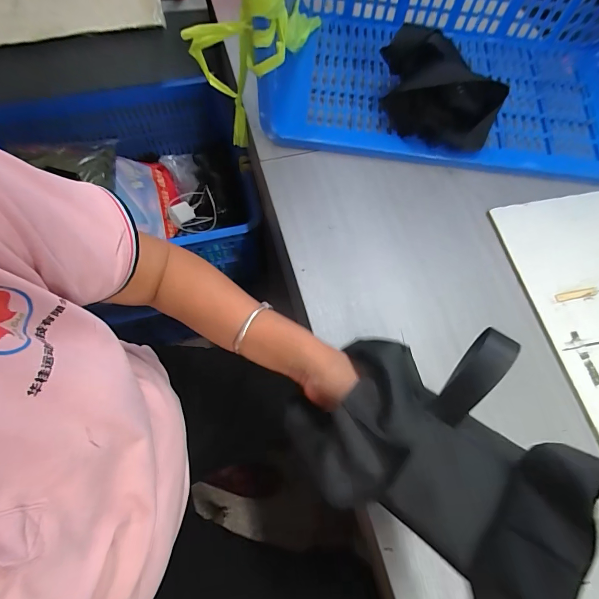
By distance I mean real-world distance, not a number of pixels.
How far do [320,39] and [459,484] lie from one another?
2.347 feet

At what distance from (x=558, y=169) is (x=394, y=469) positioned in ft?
1.82

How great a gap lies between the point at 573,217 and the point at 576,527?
0.46m

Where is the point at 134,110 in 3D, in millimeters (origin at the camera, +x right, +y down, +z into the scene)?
(-372, -428, 809)

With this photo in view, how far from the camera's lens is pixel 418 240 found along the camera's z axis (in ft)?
1.69

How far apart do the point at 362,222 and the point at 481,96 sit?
24.7 cm

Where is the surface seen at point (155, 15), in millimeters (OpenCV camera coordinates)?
(-252, -496, 625)

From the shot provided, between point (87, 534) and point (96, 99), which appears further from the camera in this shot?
point (96, 99)

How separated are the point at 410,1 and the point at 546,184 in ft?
1.29

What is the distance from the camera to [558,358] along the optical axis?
46.0 cm

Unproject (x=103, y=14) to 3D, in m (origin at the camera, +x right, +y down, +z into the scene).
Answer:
(-0.327, -0.475, 0.598)

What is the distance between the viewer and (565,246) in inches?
20.14

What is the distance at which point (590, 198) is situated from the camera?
0.54m

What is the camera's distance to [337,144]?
1.829ft

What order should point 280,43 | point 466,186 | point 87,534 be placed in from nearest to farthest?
point 87,534 < point 280,43 < point 466,186

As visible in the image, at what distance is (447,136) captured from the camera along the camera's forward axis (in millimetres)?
548

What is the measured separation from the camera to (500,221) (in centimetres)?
52.9

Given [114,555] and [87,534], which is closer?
[87,534]

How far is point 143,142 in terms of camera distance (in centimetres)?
88.6

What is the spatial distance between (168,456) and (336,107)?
57.4cm

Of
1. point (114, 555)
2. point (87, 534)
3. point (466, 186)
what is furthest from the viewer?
point (466, 186)

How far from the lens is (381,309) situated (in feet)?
1.58

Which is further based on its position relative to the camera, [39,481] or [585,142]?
[585,142]
